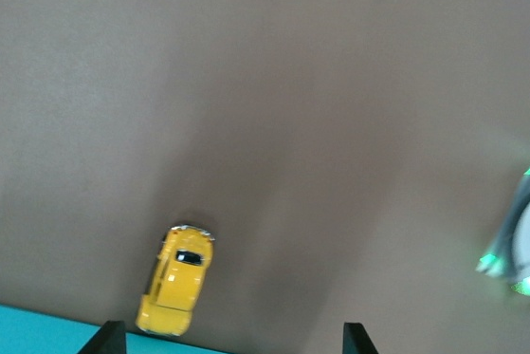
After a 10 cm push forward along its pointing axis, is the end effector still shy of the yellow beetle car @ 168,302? Yes
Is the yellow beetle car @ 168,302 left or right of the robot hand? Left!
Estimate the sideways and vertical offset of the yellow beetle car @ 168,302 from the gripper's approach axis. Left by 6.8 cm, down by 4.7 cm
